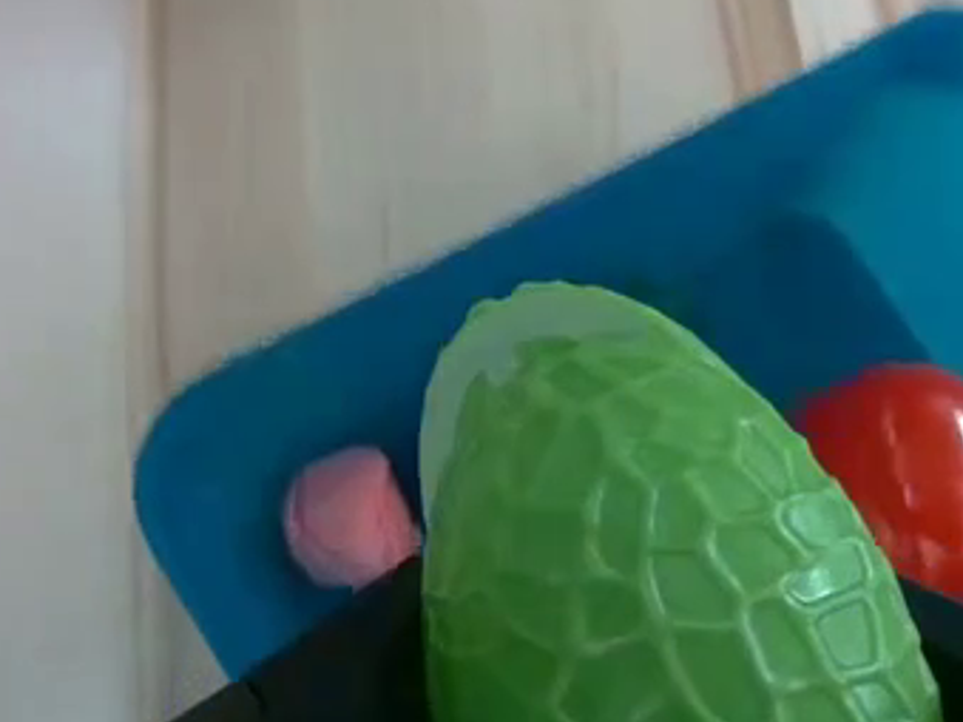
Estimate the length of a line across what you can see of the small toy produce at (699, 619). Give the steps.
True size ≈ 4.2 cm
Edge pixels: (427, 625), (907, 615)
Apparent size = √((907 − 427)² + (625 − 615)²) = 480 px
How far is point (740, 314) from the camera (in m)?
0.23
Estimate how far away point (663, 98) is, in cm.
23.9
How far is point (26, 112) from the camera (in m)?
0.20
